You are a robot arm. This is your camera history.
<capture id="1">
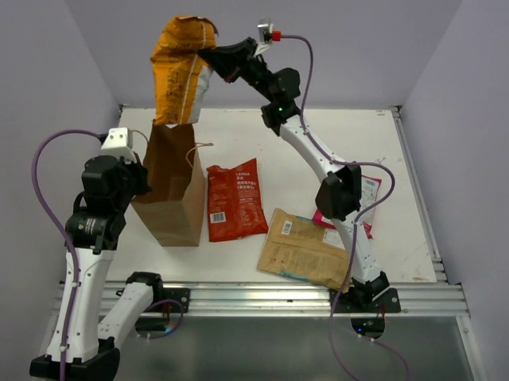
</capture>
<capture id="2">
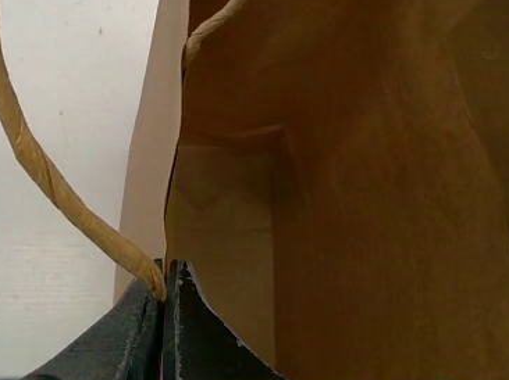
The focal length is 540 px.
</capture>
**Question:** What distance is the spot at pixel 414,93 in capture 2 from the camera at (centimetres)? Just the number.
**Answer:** 25.3

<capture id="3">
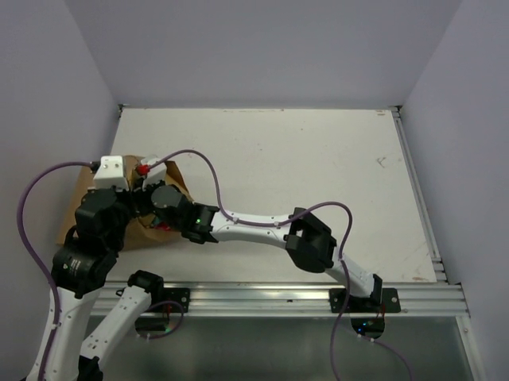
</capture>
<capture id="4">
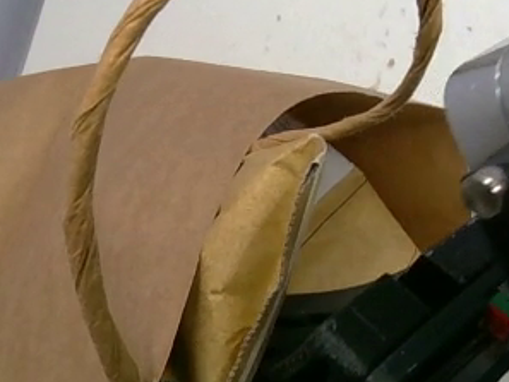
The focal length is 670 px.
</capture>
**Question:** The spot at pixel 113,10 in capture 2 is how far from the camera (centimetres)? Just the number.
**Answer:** 49.2

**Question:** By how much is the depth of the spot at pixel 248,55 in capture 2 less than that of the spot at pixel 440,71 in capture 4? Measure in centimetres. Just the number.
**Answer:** 24.4

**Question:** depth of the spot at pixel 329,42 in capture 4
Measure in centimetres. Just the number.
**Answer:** 57.4

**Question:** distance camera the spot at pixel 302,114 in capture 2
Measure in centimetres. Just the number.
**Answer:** 36.5

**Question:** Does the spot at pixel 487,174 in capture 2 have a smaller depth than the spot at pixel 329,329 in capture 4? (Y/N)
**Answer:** N.

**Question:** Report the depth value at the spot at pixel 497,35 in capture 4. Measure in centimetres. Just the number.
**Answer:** 56.9

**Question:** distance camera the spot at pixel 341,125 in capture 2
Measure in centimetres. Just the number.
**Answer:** 32.4

